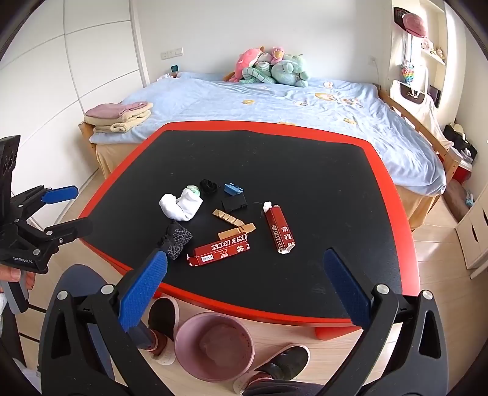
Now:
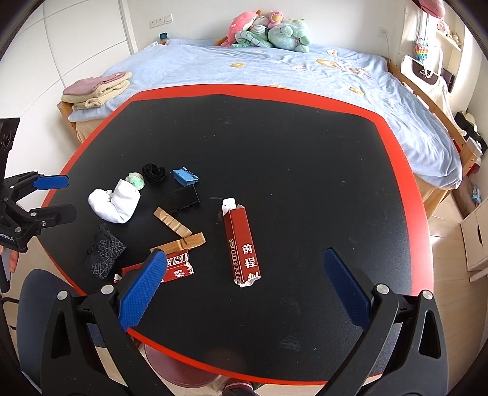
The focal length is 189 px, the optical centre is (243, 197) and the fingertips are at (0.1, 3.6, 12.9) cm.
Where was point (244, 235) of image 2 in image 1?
[282, 222]
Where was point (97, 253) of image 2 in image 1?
[171, 239]
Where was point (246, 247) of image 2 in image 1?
[284, 228]
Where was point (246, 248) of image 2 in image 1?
[284, 228]
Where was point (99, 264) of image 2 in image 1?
[174, 247]
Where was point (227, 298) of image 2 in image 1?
[274, 262]
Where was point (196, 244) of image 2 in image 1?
[250, 230]
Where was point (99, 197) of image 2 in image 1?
[169, 200]
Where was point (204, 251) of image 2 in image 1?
[255, 234]
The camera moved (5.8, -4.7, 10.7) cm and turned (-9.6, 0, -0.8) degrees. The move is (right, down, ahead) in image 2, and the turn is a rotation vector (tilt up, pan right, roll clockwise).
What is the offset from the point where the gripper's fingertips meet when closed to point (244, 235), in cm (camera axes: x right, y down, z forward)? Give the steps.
Same point in image 1: (282, 222)
Lens distortion: small
With the camera's turn undone = (282, 222) rotated by (9.6, 0, 0.8) degrees = (282, 191)
Disparity in y = 191 - 235 = -44 px
Pixels from centre = 191 - 197 = -6 px
Depth = (focal length * move down - pixels from centre * move ahead) / disparity = (189 * (-4.7) - (-6) * 10.7) / (-44) = (-888.3 - (-64.2)) / (-44) = -824.1 / (-44) = 18.7 cm
Right of the camera = (x - centre x) * depth / focal length = (244 - 243) * 18.7 / 189 = 0.1 cm
Down from the camera = (y - centre y) * depth / focal length = (235 - 197) * 18.7 / 189 = 3.8 cm
From the fingertips = (right, down, depth) - fingertips = (0.1, 3.8, 18.7) - (0.1, 3.6, 12.9) = (0.0, 0.2, 5.8) cm
Is that point where the fingertips would close? no
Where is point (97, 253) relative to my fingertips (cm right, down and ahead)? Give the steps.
Same point in image 1: (171, 239)
Lens distortion: too large to triangulate
Depth by eye ~ 15.8 cm
Right of the camera ~ -16.5 cm
Down from the camera ~ 6.3 cm
From the fingertips = (right, down, depth) - fingertips = (-16.5, 6.3, 15.8) - (0.1, 3.6, 12.9) = (-16.6, 2.7, 2.9) cm
Is that point where the fingertips would close? no
